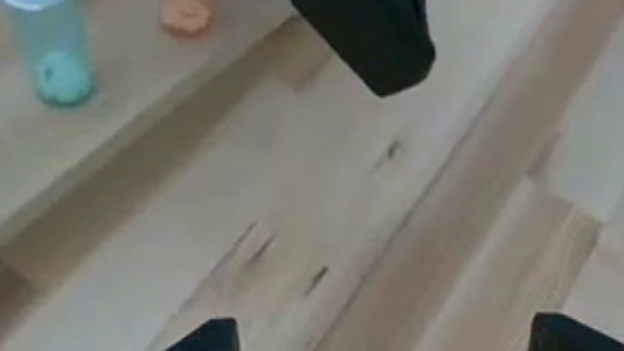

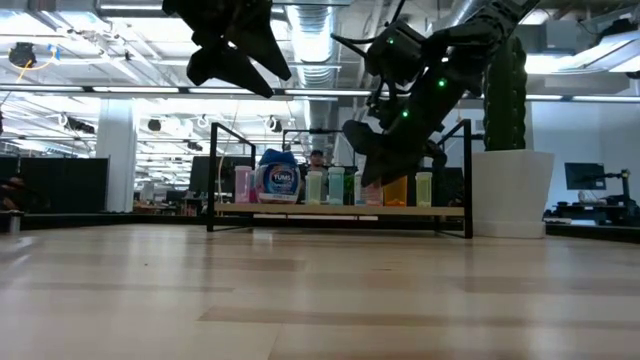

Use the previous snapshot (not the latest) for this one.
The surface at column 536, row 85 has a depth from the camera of thirty-nine centimetres.
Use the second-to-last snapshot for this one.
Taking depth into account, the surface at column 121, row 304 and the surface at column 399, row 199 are thirteen centimetres apart.
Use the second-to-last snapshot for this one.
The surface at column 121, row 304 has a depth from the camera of thirty centimetres.
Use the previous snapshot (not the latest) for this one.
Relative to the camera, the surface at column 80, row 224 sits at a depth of thirty-one centimetres.
